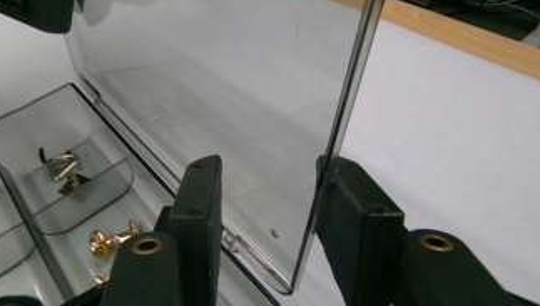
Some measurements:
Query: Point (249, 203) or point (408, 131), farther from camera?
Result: point (408, 131)
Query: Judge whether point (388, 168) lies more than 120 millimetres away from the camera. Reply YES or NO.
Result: YES
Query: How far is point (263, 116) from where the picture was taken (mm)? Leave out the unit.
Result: 92
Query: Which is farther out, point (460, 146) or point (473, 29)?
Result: point (473, 29)
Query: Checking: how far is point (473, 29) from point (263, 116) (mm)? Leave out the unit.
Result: 336
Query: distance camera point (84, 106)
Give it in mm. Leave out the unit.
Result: 218
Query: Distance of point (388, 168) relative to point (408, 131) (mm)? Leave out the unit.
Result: 35
